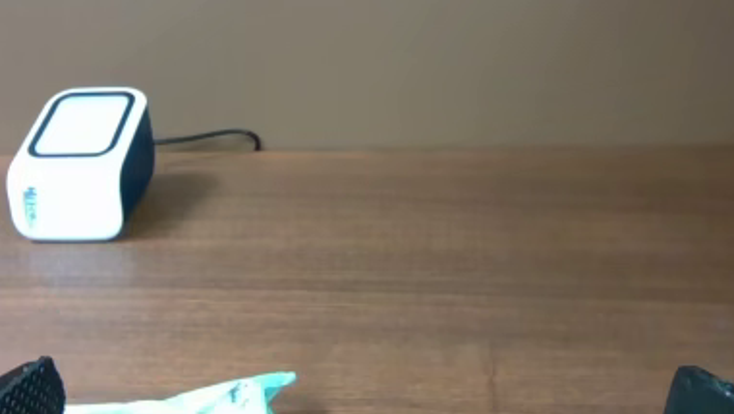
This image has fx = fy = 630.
Of pixel x=302, y=283 and pixel x=636, y=66, which lies nearer to the camera? pixel x=302, y=283
Looking at this photo, is pixel x=615, y=320 or pixel x=682, y=236 farther from where the picture was taken? pixel x=682, y=236
So how far is pixel x=337, y=130 from pixel x=682, y=236? I need it in cm. 32.4 cm
Give me the depth of pixel x=103, y=99. I need it in cm. 52.5 cm
How far off is pixel x=553, y=190 from pixel x=302, y=283? I need it in cm. 24.6 cm
please estimate depth for pixel x=337, y=130
I need it in cm. 62.7 cm
